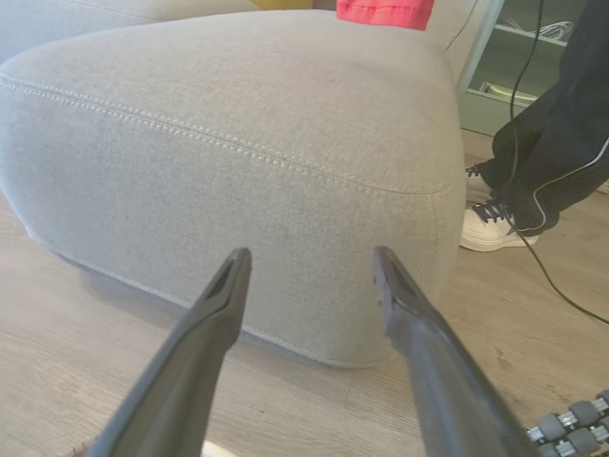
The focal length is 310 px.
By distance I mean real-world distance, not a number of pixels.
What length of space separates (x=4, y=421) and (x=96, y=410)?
0.100m

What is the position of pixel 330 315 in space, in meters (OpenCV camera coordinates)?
(0.026, 0.086, 0.311)

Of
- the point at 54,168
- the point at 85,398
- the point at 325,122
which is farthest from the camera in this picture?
the point at 85,398

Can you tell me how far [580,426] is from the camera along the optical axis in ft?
0.904

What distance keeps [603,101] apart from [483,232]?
1.141 feet

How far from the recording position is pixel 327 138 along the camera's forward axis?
0.270 meters

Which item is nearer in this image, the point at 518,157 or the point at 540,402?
the point at 540,402

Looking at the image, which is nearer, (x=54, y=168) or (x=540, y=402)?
(x=54, y=168)

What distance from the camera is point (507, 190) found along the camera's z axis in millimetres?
735

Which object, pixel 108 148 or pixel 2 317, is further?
pixel 2 317

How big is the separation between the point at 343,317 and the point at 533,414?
41.5 cm

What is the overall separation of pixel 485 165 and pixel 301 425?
2.610 feet

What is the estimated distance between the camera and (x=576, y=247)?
0.816m

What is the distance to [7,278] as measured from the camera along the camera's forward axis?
508 mm

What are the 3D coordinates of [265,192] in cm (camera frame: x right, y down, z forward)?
(-3.4, -3.1, 26.9)

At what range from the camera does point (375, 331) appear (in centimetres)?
31.7

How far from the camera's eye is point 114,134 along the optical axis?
0.297 meters

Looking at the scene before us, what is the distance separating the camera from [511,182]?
28.27 inches

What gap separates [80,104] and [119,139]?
58mm

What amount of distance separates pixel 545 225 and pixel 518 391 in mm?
420

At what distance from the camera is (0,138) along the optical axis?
34.1 centimetres

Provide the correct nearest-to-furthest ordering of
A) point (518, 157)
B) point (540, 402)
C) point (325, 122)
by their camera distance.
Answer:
point (325, 122) < point (540, 402) < point (518, 157)

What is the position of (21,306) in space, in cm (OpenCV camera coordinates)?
(-42.8, 11.8, 47.9)
